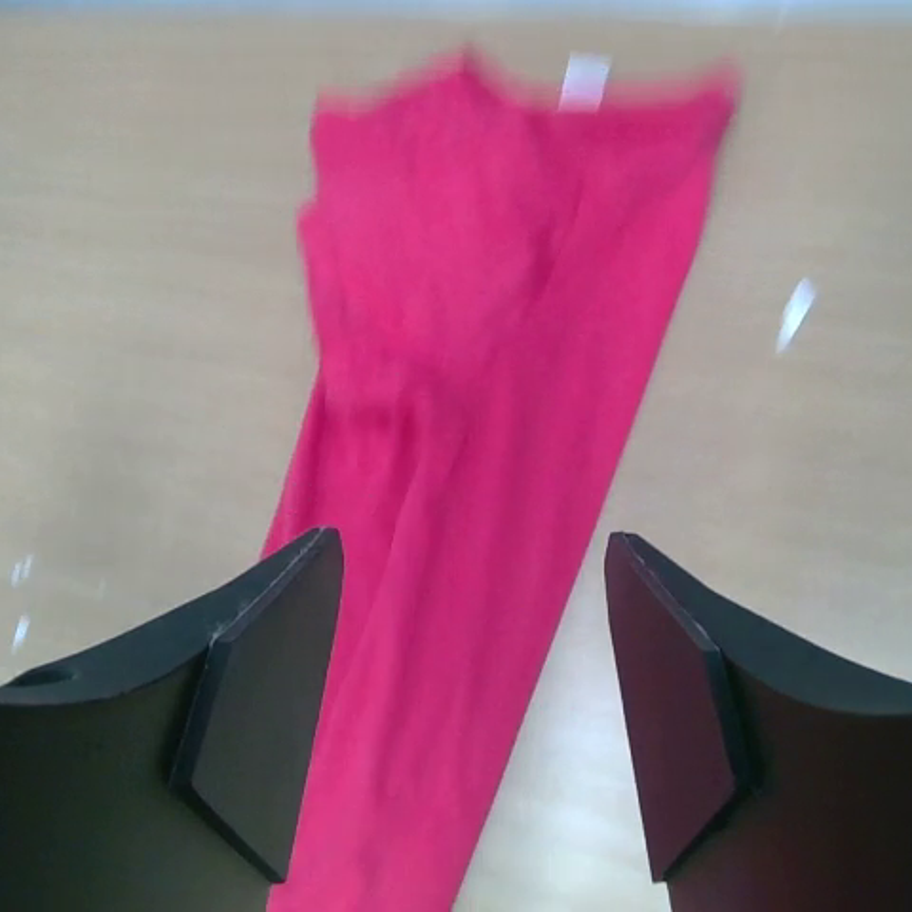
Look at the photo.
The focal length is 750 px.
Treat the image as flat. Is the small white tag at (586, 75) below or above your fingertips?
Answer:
Above.
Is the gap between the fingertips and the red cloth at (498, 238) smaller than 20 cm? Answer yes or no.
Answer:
No.
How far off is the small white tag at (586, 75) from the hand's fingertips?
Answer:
39.7 cm.
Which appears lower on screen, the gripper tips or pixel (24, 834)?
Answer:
Pixel (24, 834).
